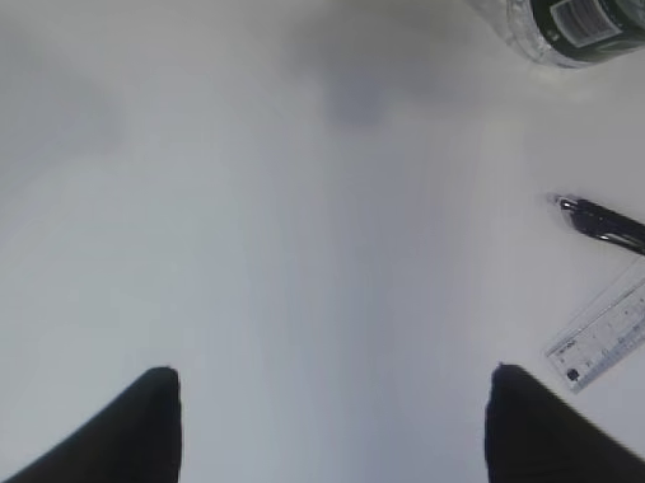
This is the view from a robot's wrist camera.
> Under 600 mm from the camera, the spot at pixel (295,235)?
yes
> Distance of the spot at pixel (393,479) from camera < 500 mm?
yes
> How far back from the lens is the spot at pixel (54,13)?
approx. 276 mm
